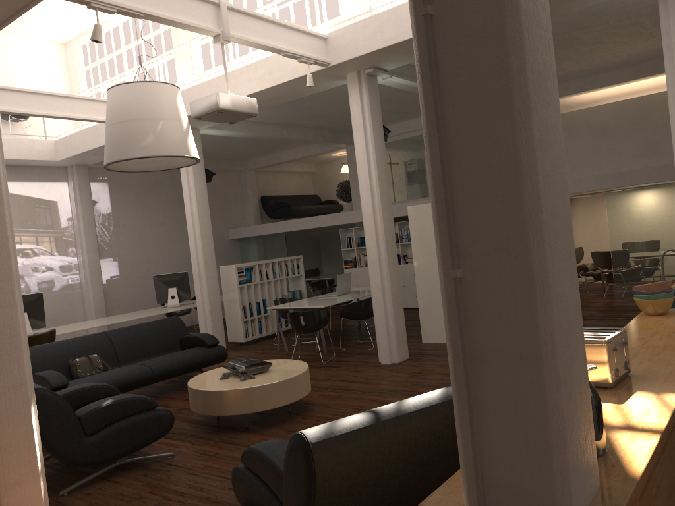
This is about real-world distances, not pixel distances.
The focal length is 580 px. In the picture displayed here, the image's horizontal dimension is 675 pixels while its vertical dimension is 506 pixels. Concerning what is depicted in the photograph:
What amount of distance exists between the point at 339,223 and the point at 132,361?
339 inches

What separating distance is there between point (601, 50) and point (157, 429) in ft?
35.0

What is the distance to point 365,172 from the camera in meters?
9.91

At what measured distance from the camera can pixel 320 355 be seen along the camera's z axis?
34.7ft

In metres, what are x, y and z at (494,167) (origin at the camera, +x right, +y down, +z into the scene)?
(0.54, -0.29, 2.01)

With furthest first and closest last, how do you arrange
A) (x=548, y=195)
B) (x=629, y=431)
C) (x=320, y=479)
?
1. (x=320, y=479)
2. (x=629, y=431)
3. (x=548, y=195)

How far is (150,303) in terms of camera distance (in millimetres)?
17577

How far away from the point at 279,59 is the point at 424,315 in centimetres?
547

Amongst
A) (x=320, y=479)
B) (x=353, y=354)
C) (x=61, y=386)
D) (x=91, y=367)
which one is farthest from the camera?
(x=353, y=354)

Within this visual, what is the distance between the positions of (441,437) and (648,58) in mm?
12026

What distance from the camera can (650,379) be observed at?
140 inches

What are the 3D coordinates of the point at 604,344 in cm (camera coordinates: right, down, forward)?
(157, 54, 344)

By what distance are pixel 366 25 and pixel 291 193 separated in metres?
14.3

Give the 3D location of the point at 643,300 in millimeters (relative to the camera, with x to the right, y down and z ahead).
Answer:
(2889, 452, 5528)

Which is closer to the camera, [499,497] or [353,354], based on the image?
[499,497]

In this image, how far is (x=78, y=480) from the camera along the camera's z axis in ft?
20.3

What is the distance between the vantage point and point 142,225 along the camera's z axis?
17563mm

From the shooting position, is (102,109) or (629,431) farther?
(102,109)

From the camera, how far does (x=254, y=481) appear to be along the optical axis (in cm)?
417

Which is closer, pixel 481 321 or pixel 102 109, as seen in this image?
pixel 481 321

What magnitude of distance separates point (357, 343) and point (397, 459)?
860 centimetres

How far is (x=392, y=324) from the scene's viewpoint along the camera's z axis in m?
9.94

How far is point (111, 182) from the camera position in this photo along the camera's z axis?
16.9 meters
